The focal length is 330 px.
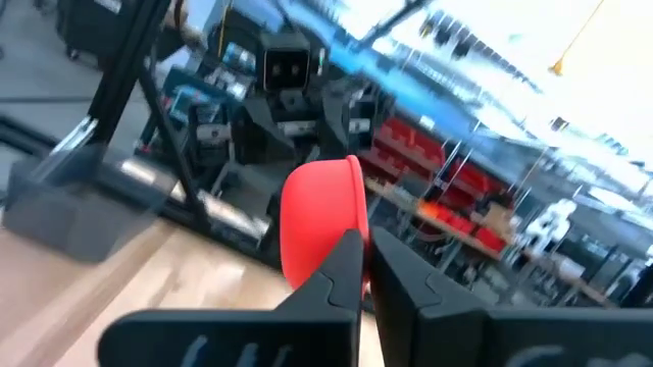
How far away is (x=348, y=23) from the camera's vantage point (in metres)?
4.320

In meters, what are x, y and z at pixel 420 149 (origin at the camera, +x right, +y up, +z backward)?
(1.184, 0.455, -4.194)

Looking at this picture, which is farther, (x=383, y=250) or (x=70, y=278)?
(x=70, y=278)

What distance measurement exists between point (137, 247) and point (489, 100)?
4.788 m

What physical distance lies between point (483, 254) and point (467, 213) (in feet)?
1.500

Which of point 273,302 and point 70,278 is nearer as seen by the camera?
point 70,278

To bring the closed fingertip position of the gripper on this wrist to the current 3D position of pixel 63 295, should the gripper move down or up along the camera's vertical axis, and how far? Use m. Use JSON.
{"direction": "down", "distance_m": 0.099}

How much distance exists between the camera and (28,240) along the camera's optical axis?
38.7 cm

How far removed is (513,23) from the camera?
355.6 cm

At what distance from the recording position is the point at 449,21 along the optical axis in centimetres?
406.3

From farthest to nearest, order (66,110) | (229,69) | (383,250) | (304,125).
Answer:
(66,110) > (229,69) > (304,125) > (383,250)

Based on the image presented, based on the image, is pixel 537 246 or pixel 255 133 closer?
pixel 255 133

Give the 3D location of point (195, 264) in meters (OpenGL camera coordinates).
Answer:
(-0.206, -0.124, -0.511)

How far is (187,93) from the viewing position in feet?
7.575

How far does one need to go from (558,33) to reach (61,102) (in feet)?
15.796

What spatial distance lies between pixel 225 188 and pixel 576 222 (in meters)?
4.685

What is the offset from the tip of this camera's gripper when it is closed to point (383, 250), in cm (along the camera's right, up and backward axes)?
(0.4, 0.2, 2.4)

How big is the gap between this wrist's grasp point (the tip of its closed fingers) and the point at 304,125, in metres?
0.233

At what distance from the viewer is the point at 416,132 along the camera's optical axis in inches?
164.70

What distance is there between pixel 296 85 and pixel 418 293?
30.4 cm

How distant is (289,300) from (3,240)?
1.566 ft

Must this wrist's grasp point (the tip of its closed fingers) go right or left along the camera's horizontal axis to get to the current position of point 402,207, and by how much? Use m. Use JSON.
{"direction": "right", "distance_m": 0.744}

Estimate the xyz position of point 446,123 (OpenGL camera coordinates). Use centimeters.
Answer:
(162.4, 83.9, -450.3)

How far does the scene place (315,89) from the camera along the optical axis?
13.89 inches

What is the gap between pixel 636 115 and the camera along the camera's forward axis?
3668mm

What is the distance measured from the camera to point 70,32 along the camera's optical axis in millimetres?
3522

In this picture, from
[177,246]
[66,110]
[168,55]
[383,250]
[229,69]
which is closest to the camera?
[383,250]
